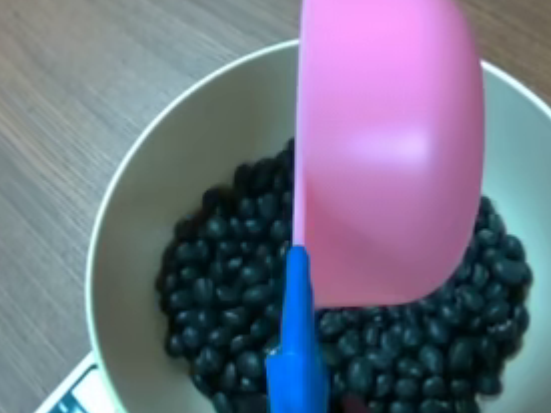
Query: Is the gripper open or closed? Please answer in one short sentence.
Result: The state of the gripper cannot be determined, as its jaws are not clearly visible.
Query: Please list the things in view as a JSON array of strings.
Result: ["pink scoop with a blue part", "off-white bowl", "black beans", "brown wood-grain surface", "partly visible white object with a blue and teal area"]
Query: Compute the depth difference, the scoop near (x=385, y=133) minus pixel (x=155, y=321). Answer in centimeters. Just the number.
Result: -13.7
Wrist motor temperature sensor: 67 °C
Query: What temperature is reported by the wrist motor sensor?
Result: 67 °C
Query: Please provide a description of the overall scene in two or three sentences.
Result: A round, off-white bowl containing many small, shiny black beans rests on a brown wood-grain surface. A pink scoop with a blue part at its lower end is positioned above the beans. The corner of a white object with a blue and teal area is partly visible at the lower left.
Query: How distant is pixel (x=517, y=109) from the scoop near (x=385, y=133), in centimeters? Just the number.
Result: 13.0
